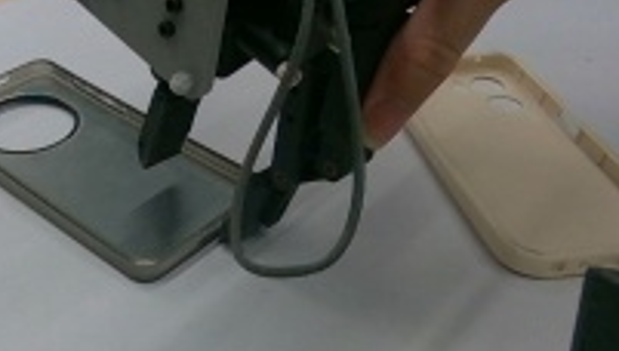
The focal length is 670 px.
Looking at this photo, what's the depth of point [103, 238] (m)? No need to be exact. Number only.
0.27

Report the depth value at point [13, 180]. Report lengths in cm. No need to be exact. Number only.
29

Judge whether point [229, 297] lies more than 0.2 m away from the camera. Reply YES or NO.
YES

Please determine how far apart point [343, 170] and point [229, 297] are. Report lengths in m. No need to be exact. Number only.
0.07

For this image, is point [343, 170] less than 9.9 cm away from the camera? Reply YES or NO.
NO

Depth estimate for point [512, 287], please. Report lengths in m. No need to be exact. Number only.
0.28

